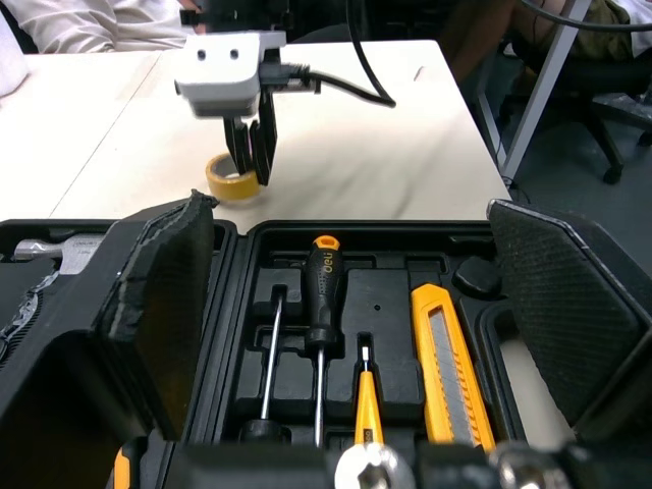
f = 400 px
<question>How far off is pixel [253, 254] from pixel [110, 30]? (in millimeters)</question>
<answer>It comes to 765 millimeters.</answer>
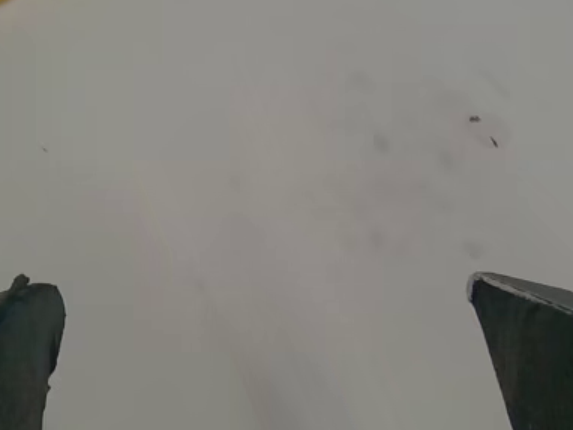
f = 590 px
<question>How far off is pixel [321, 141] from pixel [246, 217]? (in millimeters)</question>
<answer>It comes to 39 millimeters.</answer>
